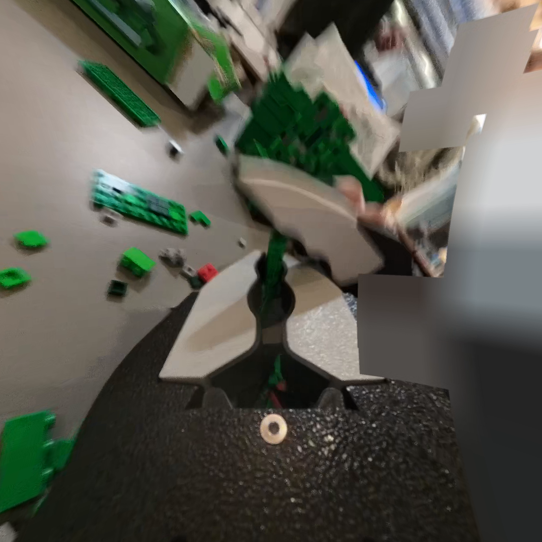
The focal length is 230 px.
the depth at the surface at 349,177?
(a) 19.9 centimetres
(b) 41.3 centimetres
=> b
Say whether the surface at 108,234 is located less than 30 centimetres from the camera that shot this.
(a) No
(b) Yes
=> b
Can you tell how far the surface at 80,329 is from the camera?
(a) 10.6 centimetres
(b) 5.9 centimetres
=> a
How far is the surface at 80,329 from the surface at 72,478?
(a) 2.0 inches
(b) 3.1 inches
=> b
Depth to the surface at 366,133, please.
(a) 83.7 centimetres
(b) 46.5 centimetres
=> b
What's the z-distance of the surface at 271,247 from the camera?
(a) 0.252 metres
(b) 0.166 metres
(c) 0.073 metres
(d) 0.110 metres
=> d
